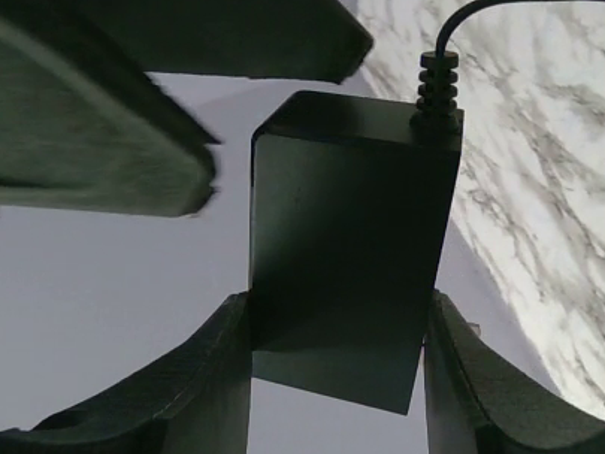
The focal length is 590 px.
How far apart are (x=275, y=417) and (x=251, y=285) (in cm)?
50.6

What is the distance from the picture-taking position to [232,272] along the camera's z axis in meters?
0.712

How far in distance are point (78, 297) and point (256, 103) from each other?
360mm

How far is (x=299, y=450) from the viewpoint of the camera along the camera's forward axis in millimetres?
594

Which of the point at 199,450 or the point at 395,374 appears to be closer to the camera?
the point at 199,450

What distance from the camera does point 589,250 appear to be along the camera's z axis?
0.454 meters

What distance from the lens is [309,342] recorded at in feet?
0.473

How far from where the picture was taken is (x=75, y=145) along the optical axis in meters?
0.084

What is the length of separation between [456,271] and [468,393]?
0.629 meters

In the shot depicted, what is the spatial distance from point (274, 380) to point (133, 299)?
580 mm

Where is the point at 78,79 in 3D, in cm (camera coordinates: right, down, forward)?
(-2.8, -1.9, 7.8)

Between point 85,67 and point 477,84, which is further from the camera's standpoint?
point 477,84

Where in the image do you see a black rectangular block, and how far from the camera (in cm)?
[348,245], 12.8 cm

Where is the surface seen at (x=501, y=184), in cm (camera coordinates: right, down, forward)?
(19.7, -4.2, 56.4)

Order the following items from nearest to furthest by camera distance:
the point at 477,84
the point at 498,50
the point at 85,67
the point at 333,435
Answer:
the point at 85,67 < the point at 498,50 < the point at 477,84 < the point at 333,435

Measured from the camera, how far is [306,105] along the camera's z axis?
0.134 meters

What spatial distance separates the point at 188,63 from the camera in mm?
159

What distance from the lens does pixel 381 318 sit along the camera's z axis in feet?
0.442
